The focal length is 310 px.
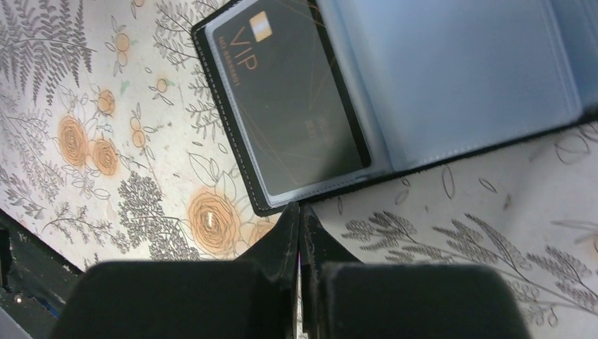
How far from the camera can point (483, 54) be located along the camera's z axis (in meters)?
0.100

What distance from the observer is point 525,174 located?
0.109m

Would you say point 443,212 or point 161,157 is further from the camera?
point 161,157

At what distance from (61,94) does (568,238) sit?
0.315m

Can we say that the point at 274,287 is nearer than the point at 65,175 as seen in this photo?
Yes

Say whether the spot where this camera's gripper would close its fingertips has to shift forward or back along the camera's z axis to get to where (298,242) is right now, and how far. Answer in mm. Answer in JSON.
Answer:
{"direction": "back", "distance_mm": 51}

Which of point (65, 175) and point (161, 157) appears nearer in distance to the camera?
point (161, 157)

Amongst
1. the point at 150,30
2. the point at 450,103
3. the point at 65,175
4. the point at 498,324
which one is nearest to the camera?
the point at 498,324

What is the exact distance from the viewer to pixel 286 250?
8.8 cm

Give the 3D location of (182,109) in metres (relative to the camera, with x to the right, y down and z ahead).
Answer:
(-0.069, -0.037, 0.177)

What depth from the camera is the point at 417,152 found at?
0.377 ft

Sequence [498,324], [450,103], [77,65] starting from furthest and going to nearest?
[77,65] > [450,103] > [498,324]

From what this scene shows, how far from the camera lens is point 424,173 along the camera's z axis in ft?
0.409

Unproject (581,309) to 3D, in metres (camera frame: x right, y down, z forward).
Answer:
(0.101, 0.049, 0.109)

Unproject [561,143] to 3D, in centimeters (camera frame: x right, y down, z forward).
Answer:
(8.9, -1.0, 10.3)

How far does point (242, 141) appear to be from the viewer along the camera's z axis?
152mm

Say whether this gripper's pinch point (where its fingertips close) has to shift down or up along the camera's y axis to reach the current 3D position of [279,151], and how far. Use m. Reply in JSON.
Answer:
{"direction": "up", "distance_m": 0.028}

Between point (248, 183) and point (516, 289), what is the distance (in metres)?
0.124

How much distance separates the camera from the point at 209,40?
15.0 centimetres

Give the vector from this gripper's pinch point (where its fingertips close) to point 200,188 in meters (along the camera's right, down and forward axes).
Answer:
(-0.060, -0.009, 0.033)

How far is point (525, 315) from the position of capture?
4.60 inches

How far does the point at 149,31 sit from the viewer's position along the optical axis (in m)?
0.179

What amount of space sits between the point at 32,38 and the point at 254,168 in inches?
8.99

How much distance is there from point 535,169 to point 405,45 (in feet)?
0.211

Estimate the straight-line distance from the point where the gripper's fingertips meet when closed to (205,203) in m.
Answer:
0.066

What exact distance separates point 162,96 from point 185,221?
7.8cm

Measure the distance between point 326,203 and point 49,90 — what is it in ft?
0.798
